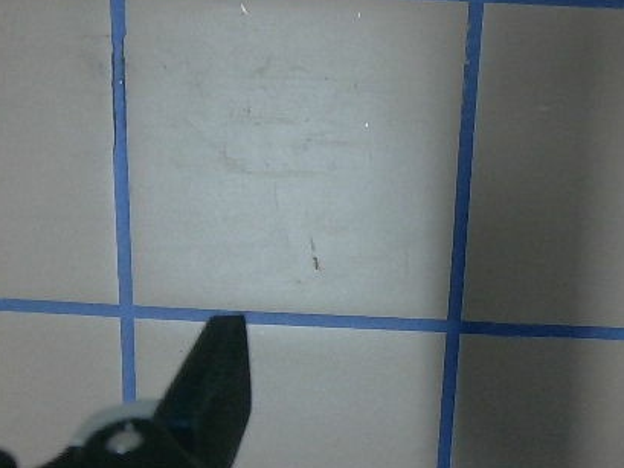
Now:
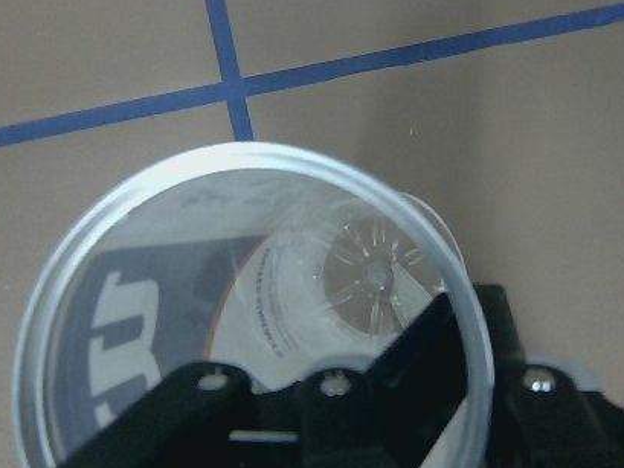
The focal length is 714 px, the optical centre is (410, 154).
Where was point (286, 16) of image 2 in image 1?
out of view
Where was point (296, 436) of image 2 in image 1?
on the gripper
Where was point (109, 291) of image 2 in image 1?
out of view
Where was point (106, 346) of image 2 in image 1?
out of view
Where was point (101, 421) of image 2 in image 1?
out of view
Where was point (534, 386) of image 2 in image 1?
on the gripper
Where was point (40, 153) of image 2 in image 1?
out of view
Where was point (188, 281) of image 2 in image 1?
out of view
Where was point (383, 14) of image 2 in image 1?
out of view
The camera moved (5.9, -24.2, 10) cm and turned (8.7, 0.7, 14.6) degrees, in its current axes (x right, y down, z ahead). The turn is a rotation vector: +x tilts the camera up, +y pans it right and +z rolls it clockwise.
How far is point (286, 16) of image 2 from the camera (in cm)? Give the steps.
Match in image 1: out of view, so can't triangulate
Depth by eye ≈ 36.9 cm
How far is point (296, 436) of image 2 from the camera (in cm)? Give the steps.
Match in image 1: it moves with the camera, so can't triangulate
Depth by eye ≈ 10.3 cm
